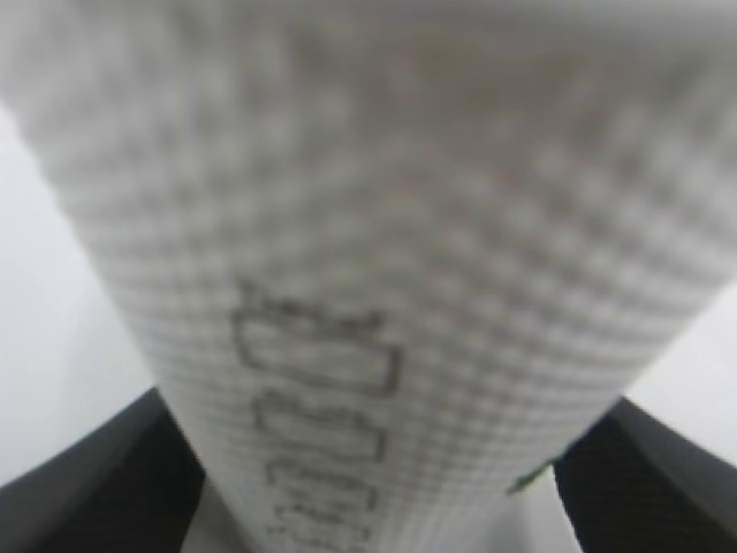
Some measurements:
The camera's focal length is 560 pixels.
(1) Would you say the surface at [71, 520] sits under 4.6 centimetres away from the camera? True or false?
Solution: False
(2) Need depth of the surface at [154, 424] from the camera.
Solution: I'd say 8.8 centimetres.
